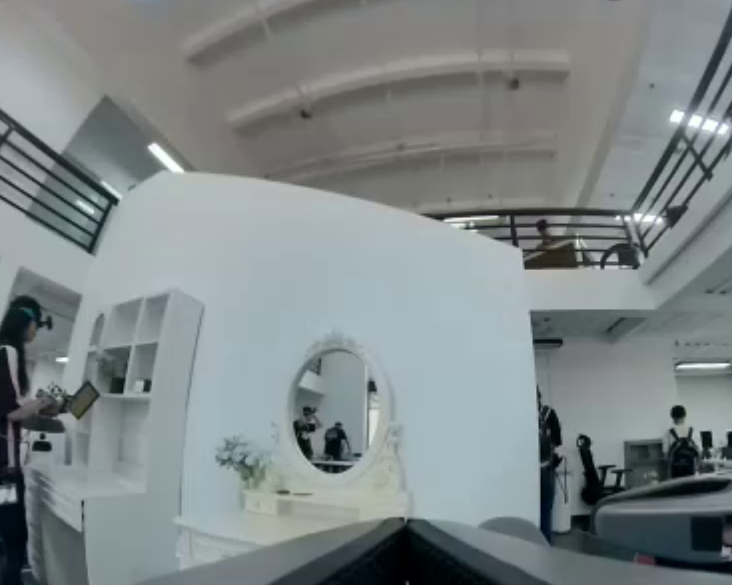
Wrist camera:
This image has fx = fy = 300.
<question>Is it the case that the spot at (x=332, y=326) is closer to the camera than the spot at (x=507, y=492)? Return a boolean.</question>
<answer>false</answer>
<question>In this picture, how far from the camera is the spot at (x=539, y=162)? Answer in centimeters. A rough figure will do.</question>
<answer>511 centimetres.</answer>
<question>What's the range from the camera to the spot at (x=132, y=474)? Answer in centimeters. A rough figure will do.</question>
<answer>Approximately 147 centimetres.</answer>
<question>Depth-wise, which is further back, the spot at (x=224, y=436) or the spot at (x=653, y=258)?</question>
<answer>The farther one is the spot at (x=653, y=258).</answer>
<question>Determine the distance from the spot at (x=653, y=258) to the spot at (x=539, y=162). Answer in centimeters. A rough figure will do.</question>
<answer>Roughly 343 centimetres.</answer>
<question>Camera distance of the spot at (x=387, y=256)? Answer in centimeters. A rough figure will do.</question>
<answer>Approximately 162 centimetres.</answer>
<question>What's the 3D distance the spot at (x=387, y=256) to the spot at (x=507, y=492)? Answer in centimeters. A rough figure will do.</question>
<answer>Looks like 128 centimetres.</answer>
